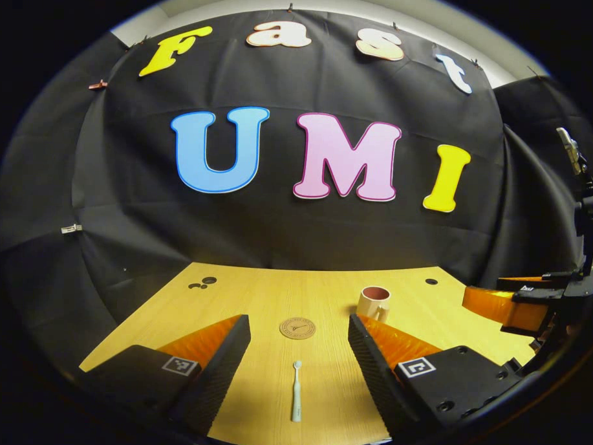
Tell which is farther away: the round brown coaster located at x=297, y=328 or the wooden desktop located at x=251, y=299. wooden desktop
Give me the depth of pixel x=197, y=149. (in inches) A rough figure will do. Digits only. 23
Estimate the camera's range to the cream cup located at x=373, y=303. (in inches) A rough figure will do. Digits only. 17
